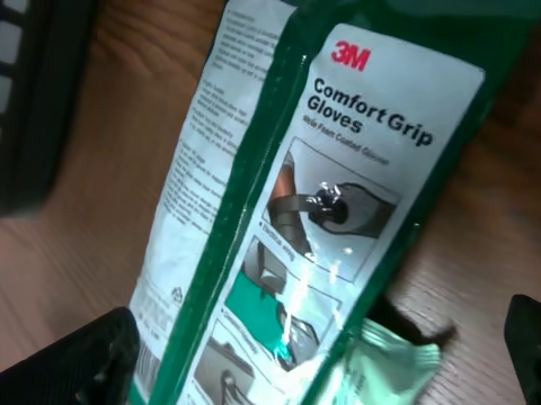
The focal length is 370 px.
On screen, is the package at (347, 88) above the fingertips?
Yes.
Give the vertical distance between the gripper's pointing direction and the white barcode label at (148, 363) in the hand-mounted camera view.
10 cm down.
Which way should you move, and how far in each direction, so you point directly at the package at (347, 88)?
1 cm right, 5 cm up.
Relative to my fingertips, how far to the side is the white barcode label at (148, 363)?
10 cm left.
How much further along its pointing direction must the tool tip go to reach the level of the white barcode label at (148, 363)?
8 cm.
